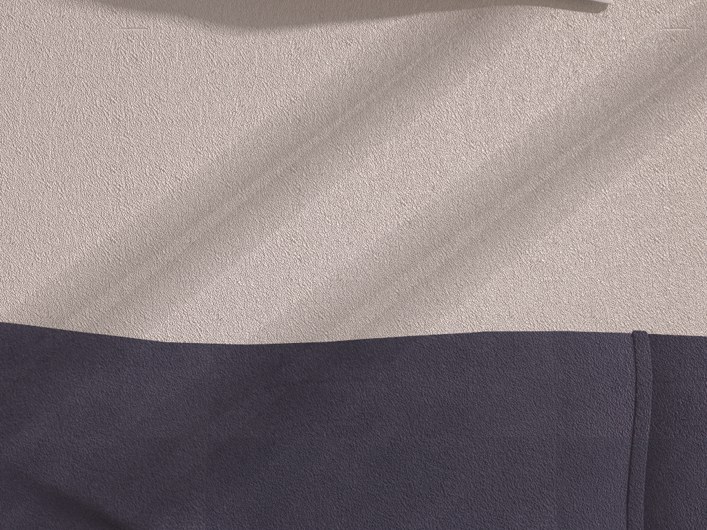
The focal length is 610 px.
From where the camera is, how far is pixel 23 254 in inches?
35.5

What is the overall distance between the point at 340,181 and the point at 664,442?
1.97ft

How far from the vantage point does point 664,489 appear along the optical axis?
0.88 meters

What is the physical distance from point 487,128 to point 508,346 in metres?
0.32

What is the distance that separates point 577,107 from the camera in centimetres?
90

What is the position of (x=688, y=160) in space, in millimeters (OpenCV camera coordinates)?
(492, -154, 901)

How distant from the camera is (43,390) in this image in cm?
88

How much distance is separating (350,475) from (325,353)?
6.9 inches

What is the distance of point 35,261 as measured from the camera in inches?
35.5

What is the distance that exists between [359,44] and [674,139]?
0.49 m

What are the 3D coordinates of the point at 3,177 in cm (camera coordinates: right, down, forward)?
(-52, -13, 90)

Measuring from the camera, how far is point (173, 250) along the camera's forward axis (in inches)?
35.5

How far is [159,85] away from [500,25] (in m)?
0.51

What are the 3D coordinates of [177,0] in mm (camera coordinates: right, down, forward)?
(-260, -390, 902)

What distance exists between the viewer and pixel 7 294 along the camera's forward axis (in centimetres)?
90

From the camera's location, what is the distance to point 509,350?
892 mm

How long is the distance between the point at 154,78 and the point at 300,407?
53cm

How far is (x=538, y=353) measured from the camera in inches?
35.1
